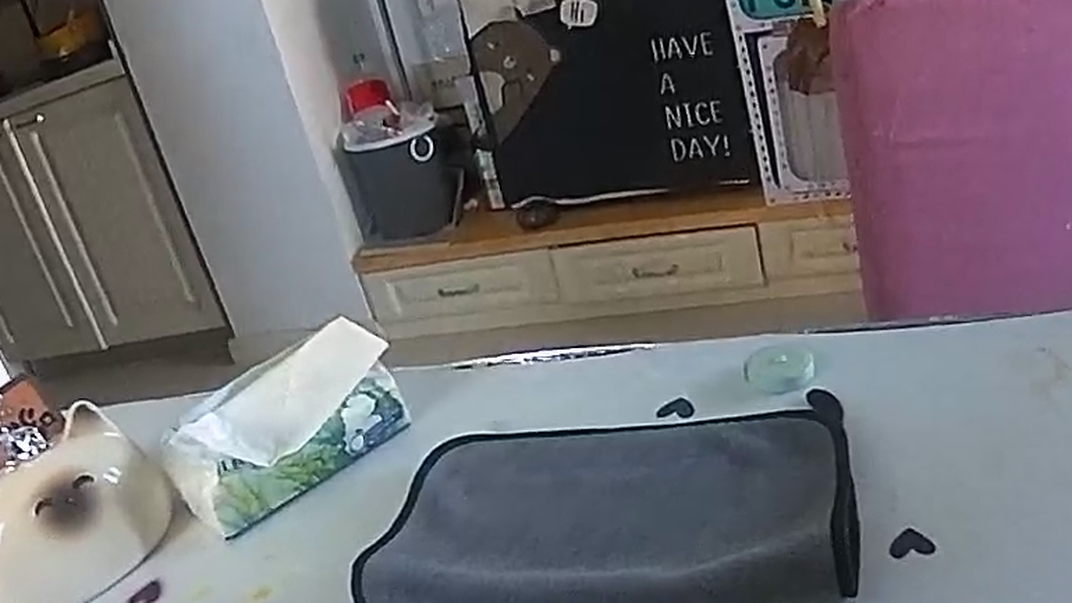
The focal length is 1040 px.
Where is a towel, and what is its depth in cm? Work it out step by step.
Location: (616, 515)
Edges: (356, 559), (855, 496)
Apparent span = √((855 - 356)² + (559 - 496)²) = 503 px
Actual span ≈ 29.8 cm
Depth = focal length × actual span / apparent span = 1040 × 29.8 / 503 = 61.6 cm
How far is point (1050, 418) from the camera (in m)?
0.61
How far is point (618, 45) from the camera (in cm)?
210.6
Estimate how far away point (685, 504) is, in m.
0.63
